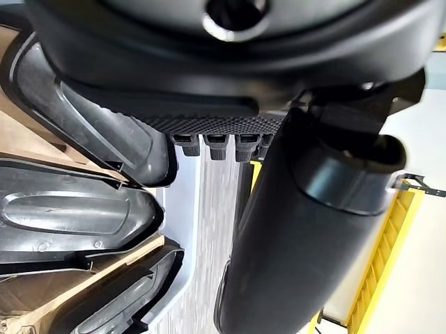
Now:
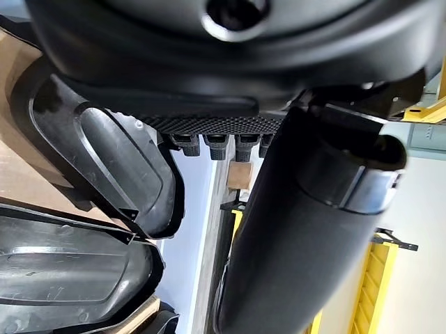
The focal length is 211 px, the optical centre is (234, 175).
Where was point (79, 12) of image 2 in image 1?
on the gripper
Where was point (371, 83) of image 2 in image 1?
on the gripper
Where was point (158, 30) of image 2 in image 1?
on the gripper
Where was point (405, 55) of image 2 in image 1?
on the gripper
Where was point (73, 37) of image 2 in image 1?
on the gripper
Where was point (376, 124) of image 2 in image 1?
on the gripper
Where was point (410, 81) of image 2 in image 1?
on the gripper
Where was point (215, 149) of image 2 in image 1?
on the gripper
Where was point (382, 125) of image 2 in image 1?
on the gripper
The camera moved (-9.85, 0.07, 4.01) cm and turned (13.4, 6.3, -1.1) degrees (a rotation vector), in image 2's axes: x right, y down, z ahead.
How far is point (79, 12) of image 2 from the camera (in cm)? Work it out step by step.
In image 1: it moves with the camera, so can't triangulate
Depth ~ 4.0 cm
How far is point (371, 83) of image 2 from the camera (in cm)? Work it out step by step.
In image 1: it moves with the camera, so can't triangulate
Depth ~ 5.3 cm
